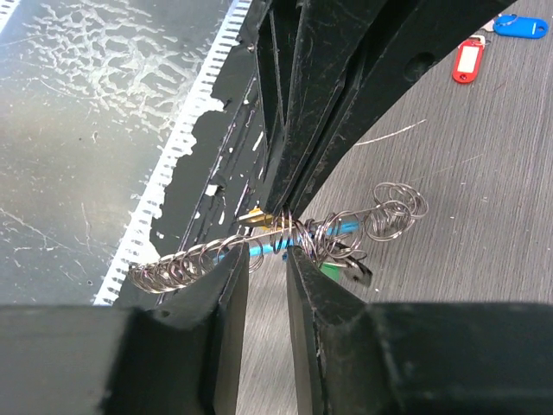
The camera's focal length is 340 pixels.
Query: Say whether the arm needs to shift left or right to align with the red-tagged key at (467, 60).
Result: right
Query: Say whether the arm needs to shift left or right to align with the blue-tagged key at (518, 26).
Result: right
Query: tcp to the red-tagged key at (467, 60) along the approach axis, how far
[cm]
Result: 25.3
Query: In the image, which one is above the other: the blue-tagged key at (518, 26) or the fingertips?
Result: the blue-tagged key at (518, 26)
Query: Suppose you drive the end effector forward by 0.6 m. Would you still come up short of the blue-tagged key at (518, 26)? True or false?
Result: false
